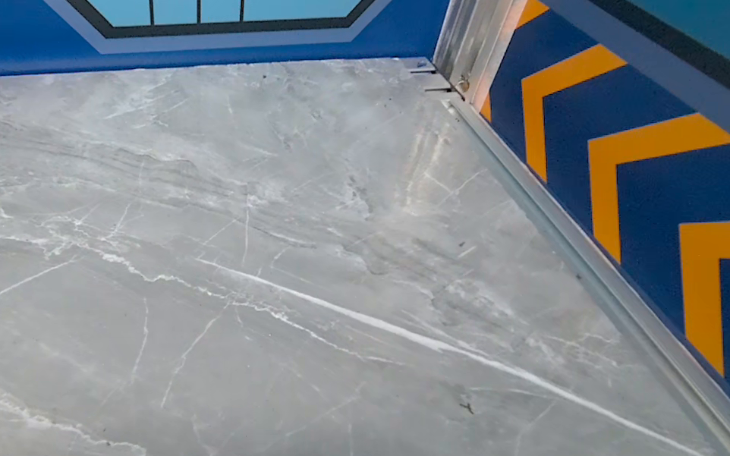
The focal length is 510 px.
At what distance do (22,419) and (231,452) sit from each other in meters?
0.08

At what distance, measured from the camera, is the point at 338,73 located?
42.1 centimetres

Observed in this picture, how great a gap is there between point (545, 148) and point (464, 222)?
6.50 inches

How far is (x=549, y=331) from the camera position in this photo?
27.1cm

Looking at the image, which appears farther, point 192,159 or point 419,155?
point 419,155

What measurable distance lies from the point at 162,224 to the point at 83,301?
6.3 centimetres

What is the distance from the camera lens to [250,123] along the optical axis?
0.35 meters

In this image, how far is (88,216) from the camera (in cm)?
25.2

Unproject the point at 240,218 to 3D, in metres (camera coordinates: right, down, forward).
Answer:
(-0.069, -0.005, 0.278)

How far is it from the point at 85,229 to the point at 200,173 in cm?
7.8

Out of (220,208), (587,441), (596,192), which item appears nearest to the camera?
(587,441)

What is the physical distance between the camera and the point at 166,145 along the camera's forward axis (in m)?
0.31

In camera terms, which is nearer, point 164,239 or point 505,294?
point 164,239

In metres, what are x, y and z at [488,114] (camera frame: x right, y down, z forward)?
(0.098, -0.090, 0.512)

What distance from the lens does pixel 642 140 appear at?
0.38 meters

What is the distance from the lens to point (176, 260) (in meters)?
0.24

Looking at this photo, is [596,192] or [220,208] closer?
[220,208]

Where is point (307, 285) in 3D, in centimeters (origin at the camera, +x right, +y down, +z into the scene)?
(-2.9, 2.7, 25.4)

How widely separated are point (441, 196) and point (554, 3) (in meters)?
0.19

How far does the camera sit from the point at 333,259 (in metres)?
0.27

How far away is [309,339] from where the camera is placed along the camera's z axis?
0.756ft

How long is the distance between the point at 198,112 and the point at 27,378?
0.702 feet

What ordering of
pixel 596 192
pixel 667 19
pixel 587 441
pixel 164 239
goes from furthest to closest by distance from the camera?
pixel 596 192, pixel 667 19, pixel 164 239, pixel 587 441
